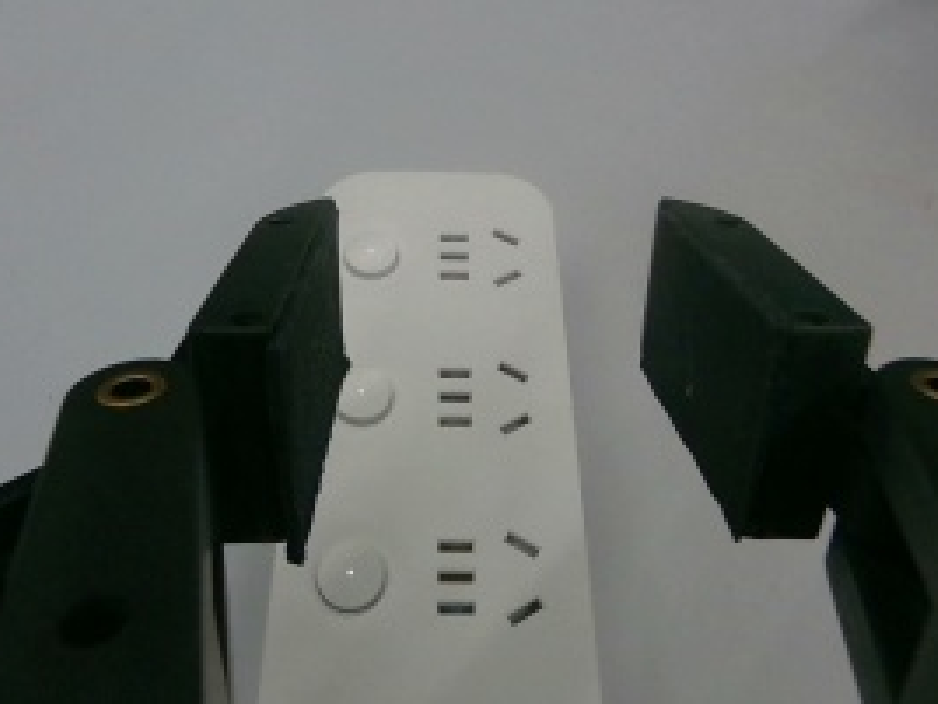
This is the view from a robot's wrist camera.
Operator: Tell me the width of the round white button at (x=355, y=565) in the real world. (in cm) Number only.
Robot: 1.5
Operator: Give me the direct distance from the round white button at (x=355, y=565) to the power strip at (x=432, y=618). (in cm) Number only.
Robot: 1.9
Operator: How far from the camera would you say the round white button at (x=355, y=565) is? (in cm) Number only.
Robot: 16.1
